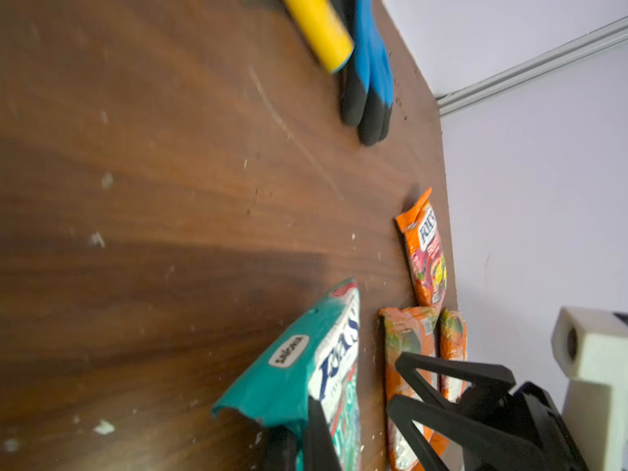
Looking at this photo, what's the depth of the spot at pixel [406, 417] in cm? Number only. 17.1
Looking at this photo, what's the depth of the spot at pixel [110, 172] in cm? Number only. 10.1
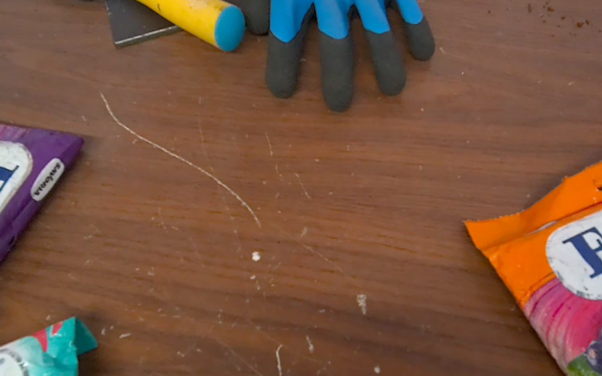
Looking at this photo, what's the depth of the spot at pixel [47, 94] in cm? Number only. 29.1
Looking at this photo, what's the depth of the spot at pixel [373, 204] in cm? Number only. 23.8
